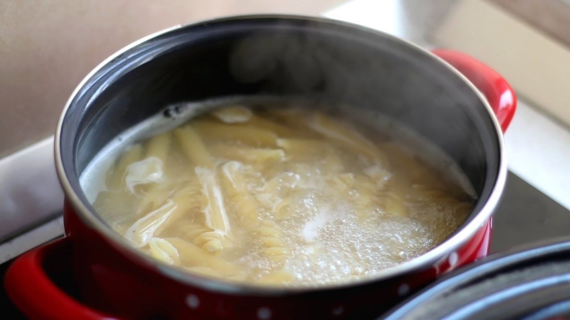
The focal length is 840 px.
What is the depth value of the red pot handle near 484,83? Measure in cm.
45.0
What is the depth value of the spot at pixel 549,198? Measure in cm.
52.1
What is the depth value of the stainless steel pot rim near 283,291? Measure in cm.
33.2
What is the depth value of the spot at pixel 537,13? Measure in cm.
58.2
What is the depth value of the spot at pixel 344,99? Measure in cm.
52.9
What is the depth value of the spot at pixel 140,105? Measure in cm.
48.4
